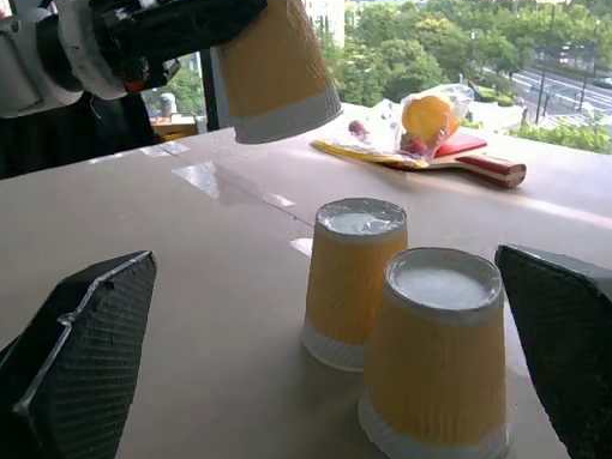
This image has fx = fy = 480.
Query: How far away from the viewer does point (241, 8) sit?
Result: 262 mm
Query: Which is at less depth: point (594, 342) or point (220, 390)?
Result: point (594, 342)
Query: Work out whether point (12, 55) or point (577, 405) is the more distant one.
Result: point (12, 55)
